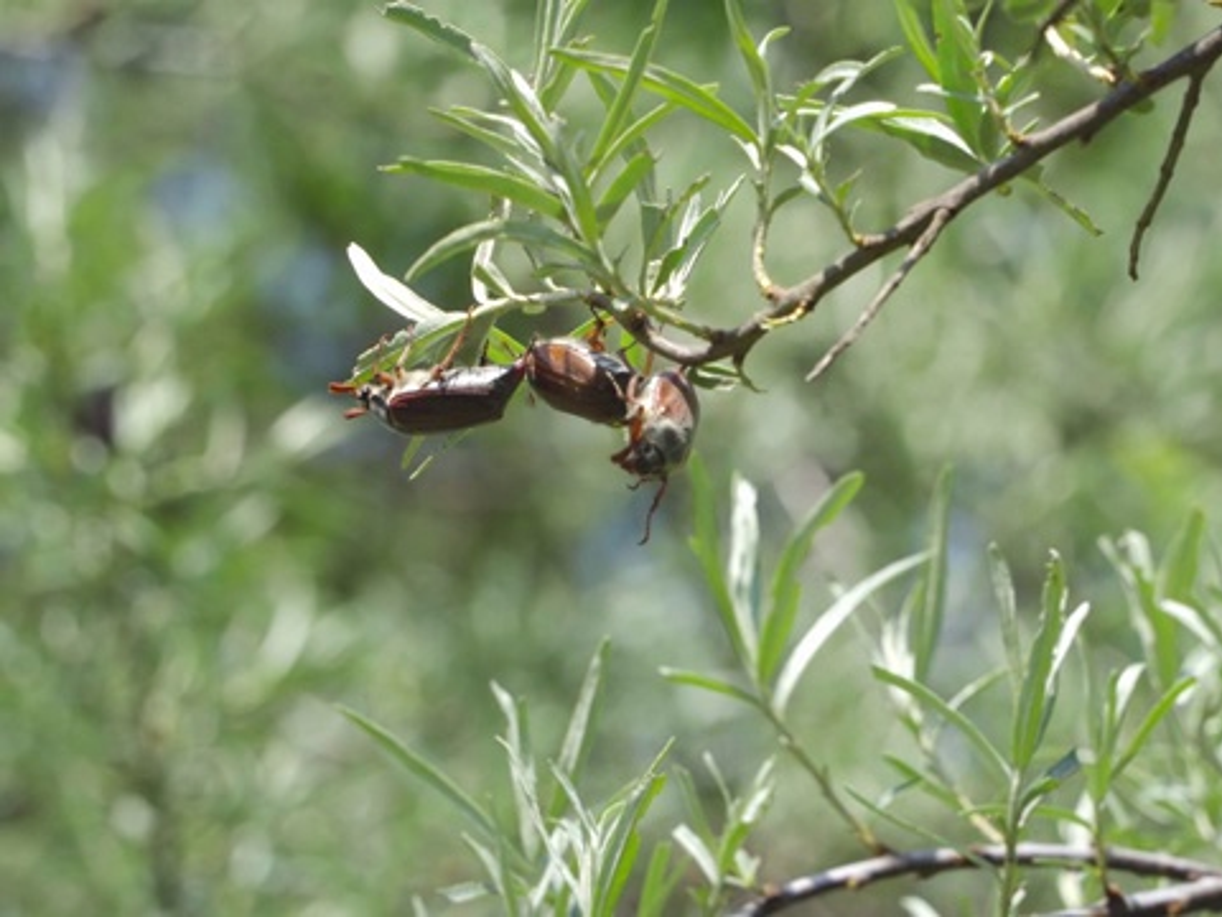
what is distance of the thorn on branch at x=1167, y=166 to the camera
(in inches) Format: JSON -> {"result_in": 15.9}
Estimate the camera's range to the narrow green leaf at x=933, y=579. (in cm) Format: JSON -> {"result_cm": 47.3}
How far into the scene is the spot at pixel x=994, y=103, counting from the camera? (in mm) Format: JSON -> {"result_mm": 404}
